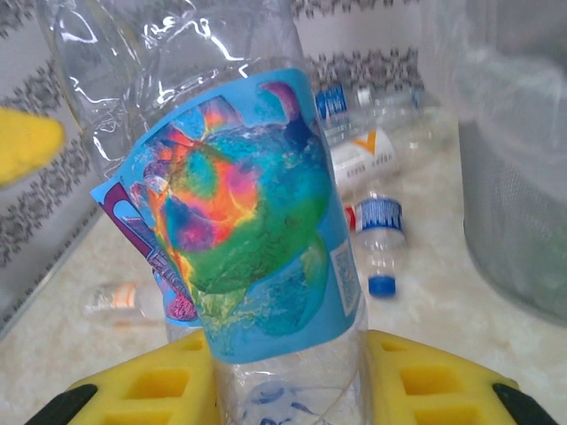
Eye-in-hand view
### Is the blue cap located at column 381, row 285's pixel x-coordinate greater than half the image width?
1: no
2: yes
2

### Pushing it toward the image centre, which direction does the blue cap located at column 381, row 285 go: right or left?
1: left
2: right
1

